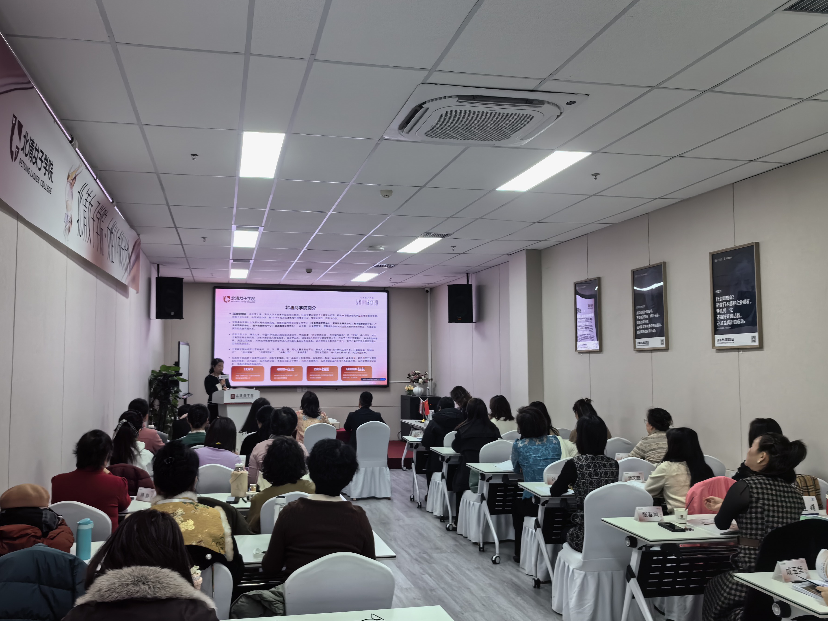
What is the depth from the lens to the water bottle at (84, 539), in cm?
337.0
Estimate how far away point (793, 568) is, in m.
3.010
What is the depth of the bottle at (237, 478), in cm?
479.3
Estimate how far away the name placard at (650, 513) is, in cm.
417.1
